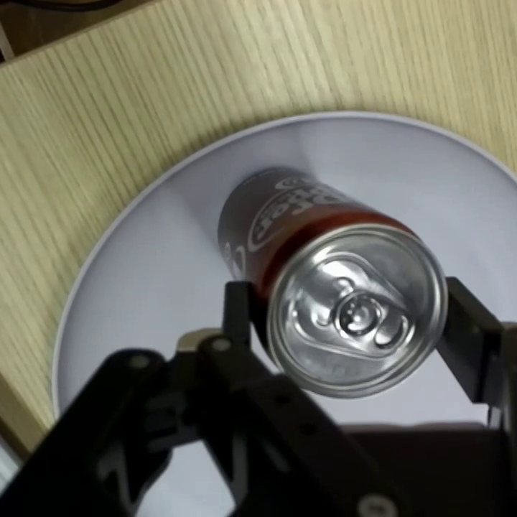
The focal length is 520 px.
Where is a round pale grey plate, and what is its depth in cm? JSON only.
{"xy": [408, 167], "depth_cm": 24.3}
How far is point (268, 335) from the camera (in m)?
0.149
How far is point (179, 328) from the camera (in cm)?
25.6
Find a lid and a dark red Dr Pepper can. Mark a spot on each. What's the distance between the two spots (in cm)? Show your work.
Lid: at (357, 300), depth ~ 15.0 cm
Dark red Dr Pepper can: at (338, 264), depth ~ 14.9 cm
Offset across the image ~ 1.2 cm
Depth offset = 15.0 - 14.9 = 0.1 cm
Total distance = sqrt(offset across the image**2 + depth offset**2) = sqrt(1.2**2 + 0.1**2) = 1.2 cm
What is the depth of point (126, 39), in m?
0.216
